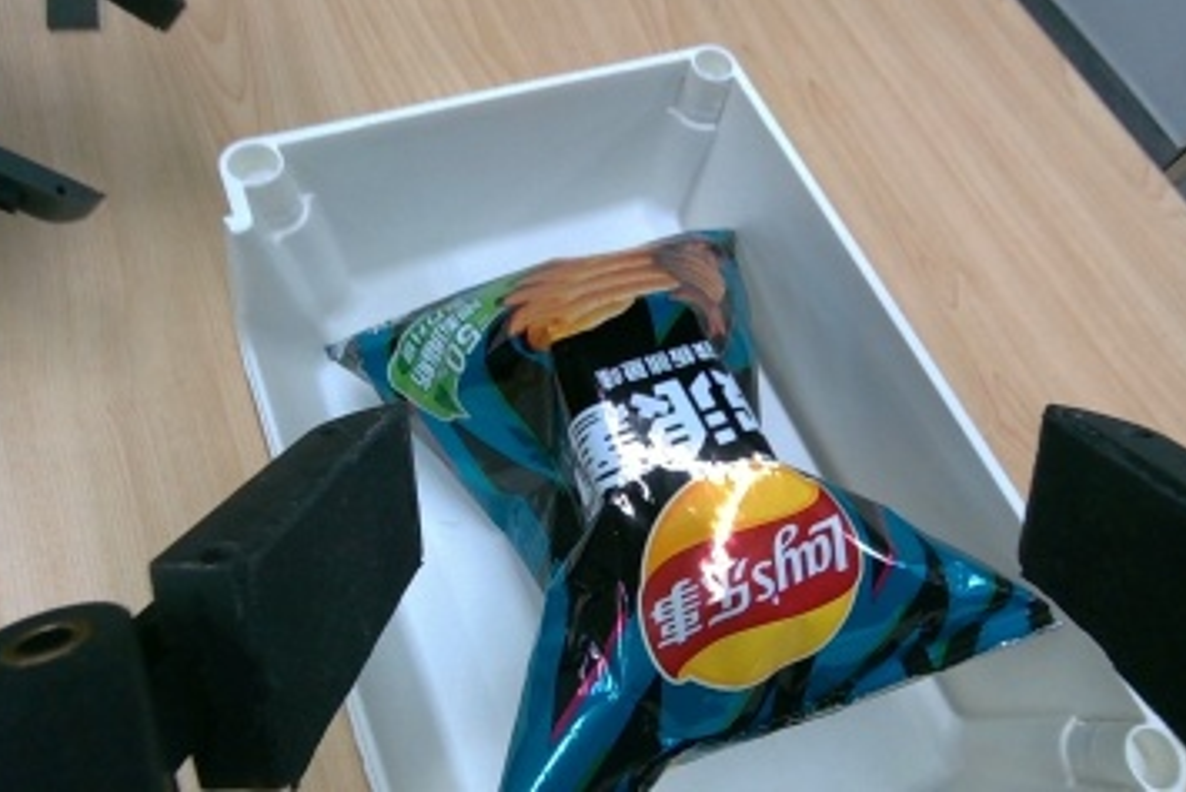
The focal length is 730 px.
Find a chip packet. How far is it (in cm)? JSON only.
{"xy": [753, 599], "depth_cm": 17.2}
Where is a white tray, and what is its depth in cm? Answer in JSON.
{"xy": [405, 202], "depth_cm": 28.0}
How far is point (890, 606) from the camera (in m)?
0.187
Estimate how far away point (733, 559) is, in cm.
17.2
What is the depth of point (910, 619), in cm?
19.2
